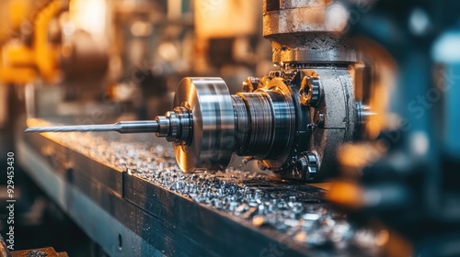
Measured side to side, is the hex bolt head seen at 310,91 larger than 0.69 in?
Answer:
Yes.
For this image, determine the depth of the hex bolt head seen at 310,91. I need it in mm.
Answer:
Maybe 942 mm.
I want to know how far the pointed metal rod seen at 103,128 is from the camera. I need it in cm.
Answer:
94.7 cm, roughly.
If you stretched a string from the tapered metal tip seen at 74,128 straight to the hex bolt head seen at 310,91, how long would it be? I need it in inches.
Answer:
Just about 10.6 in.
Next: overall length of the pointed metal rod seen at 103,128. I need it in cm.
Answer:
It measures roughly 15.2 cm.
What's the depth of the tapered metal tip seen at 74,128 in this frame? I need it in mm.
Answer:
Around 952 mm.
